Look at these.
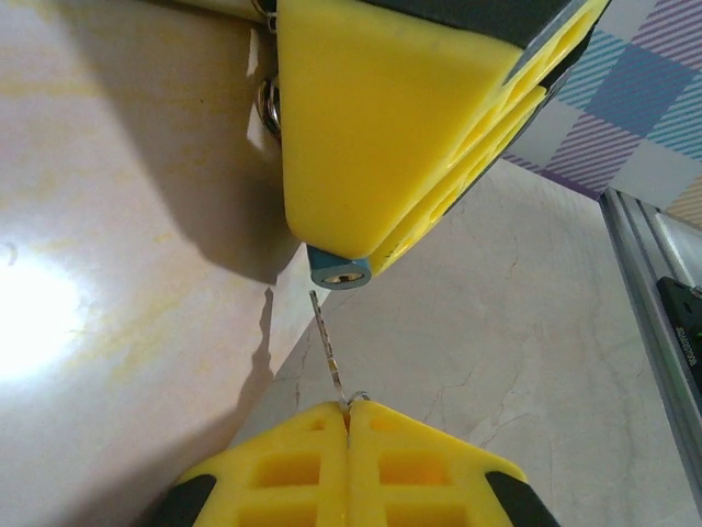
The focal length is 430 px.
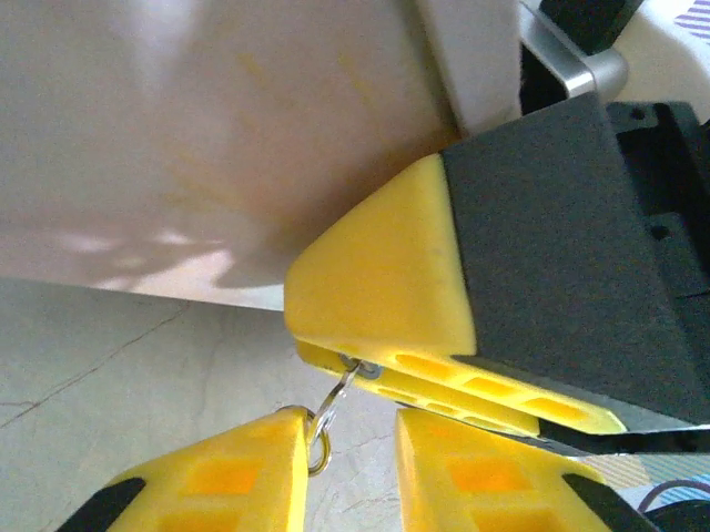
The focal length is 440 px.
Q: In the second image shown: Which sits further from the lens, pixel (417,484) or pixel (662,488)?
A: pixel (662,488)
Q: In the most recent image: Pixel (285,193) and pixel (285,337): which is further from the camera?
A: pixel (285,337)
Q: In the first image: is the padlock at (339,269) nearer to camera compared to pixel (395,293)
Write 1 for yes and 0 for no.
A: 1
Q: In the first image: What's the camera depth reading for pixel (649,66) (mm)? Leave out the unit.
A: 522
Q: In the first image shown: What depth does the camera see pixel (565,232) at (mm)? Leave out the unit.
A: 462
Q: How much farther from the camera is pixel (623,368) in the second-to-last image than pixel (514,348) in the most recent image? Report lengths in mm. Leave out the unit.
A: 259
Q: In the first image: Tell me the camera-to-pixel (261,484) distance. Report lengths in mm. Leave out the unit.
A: 71
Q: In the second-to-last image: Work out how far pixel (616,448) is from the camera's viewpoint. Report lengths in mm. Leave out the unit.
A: 264
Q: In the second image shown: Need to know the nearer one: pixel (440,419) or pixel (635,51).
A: pixel (440,419)
